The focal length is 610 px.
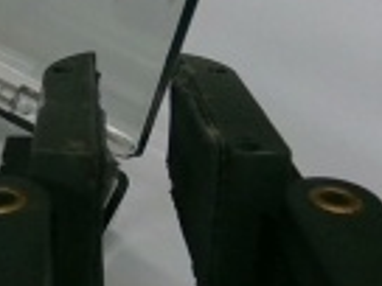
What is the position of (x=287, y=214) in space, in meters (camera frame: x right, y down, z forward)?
(0.011, 0.008, 0.075)

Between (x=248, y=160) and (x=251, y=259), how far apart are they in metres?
0.01

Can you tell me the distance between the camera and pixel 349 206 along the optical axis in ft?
0.25

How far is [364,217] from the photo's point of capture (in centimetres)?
7.4

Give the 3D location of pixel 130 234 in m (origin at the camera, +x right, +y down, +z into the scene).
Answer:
(-0.017, 0.025, 0.173)

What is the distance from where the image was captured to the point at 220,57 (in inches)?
7.63

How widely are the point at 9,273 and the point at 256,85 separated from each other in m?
0.14

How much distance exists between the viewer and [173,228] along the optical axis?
176 mm

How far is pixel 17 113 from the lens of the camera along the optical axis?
4.92 inches

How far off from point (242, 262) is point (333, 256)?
0.057 feet

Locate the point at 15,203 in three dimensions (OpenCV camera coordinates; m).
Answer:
(-0.020, 0.007, 0.067)

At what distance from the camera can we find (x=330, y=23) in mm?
203

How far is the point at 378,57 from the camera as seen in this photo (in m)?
0.20

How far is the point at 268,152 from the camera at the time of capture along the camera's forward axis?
0.08 metres

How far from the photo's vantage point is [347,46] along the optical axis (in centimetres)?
20.2
